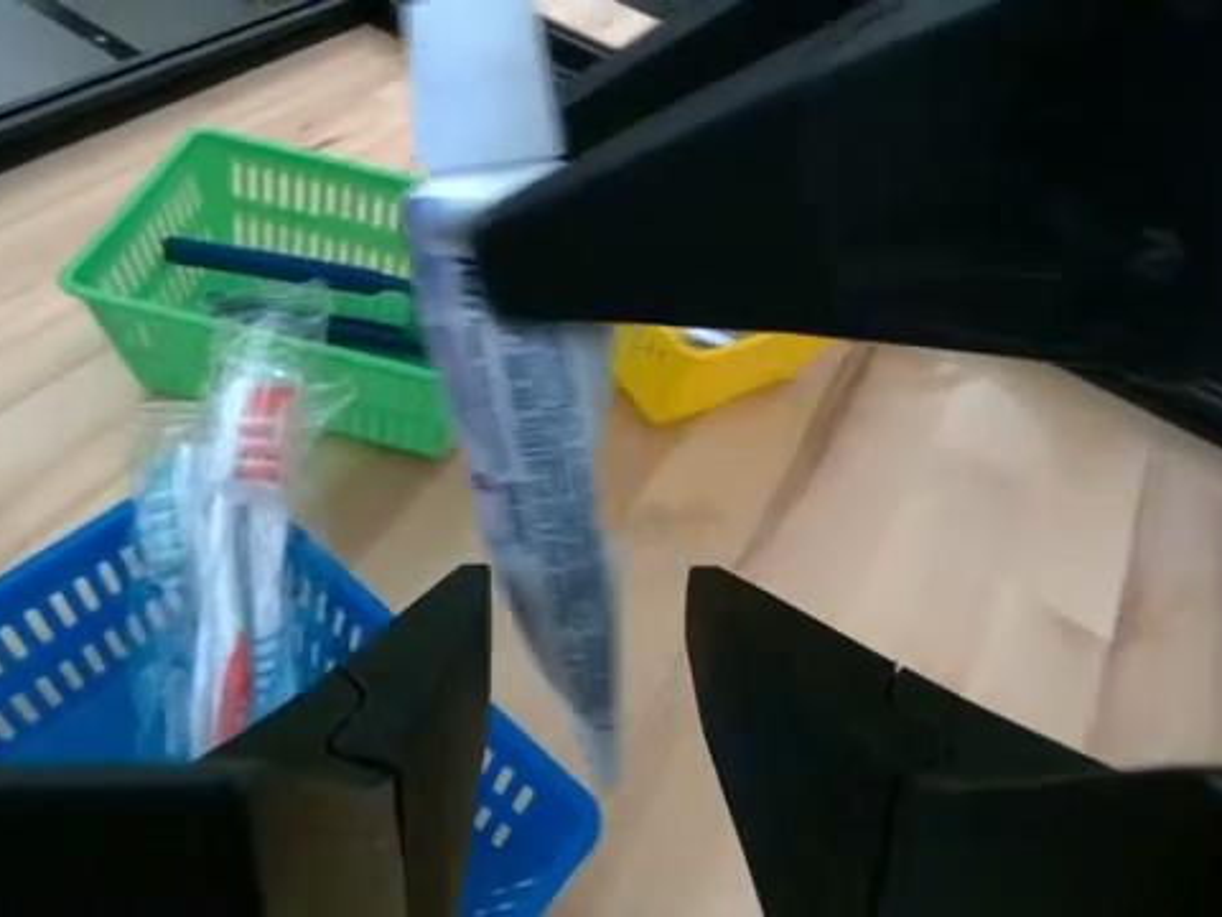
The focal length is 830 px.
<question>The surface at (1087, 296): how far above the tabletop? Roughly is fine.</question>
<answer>~0.21m</answer>
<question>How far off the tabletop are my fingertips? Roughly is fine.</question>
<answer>~0.16m</answer>
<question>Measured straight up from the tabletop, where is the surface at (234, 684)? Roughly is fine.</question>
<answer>~0.06m</answer>
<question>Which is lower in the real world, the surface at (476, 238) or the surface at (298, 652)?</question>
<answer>The surface at (298, 652)</answer>
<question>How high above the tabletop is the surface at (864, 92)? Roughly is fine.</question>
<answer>~0.22m</answer>
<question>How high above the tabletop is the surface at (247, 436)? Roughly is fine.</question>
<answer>~0.09m</answer>
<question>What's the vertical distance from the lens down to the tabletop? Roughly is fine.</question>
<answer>~0.26m</answer>
